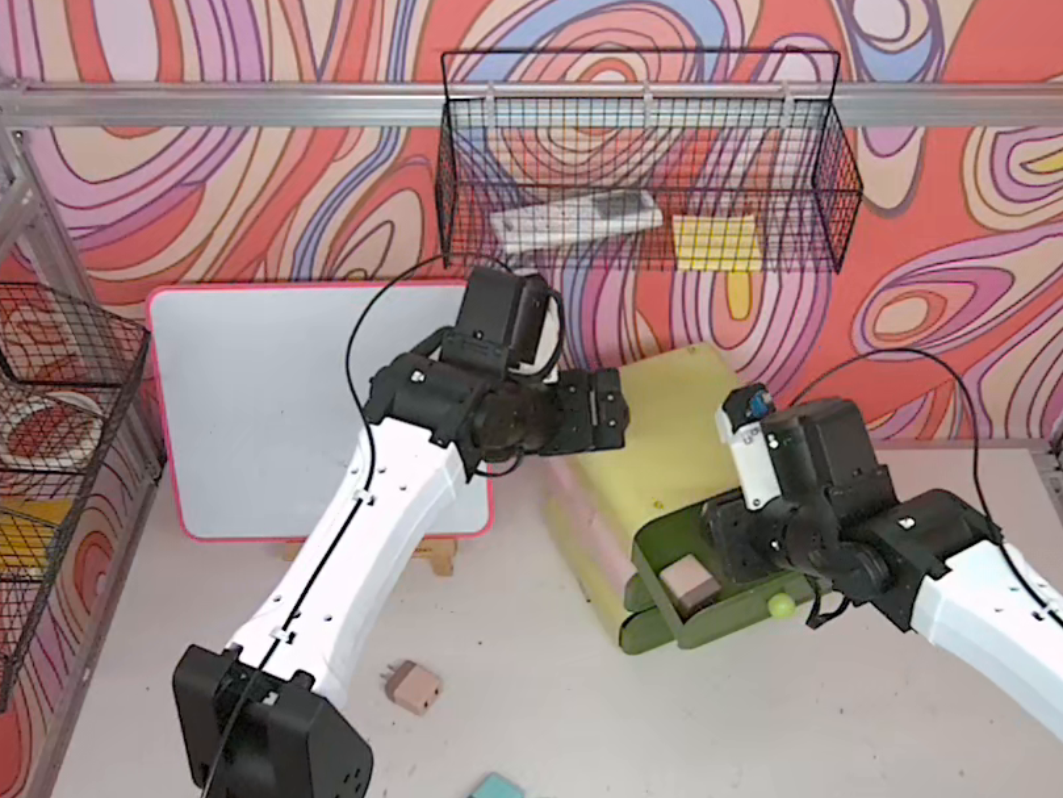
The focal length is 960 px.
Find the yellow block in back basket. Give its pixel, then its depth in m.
(703, 237), 0.923 m
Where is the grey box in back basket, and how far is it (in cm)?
(605, 212), 89.8 cm
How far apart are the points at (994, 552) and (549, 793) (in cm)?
50.7
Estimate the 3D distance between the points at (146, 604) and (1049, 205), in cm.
108.4
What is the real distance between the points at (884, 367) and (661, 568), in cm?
48.2
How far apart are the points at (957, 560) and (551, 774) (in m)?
0.49
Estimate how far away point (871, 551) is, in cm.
59.2
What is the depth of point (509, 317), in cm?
66.6
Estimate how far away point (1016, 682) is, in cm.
53.8
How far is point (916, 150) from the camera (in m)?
0.98
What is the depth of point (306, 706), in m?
0.52
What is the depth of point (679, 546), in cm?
88.1
